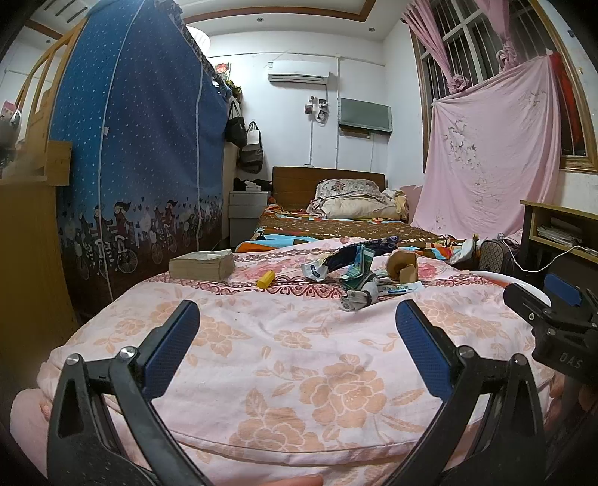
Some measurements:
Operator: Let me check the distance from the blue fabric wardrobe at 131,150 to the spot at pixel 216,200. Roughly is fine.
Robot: 110 centimeters
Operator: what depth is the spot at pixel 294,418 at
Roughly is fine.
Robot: 11 centimeters
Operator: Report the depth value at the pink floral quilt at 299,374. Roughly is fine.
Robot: 15 centimeters
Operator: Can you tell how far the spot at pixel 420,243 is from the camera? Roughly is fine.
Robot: 121 centimeters
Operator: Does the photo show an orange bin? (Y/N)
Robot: N
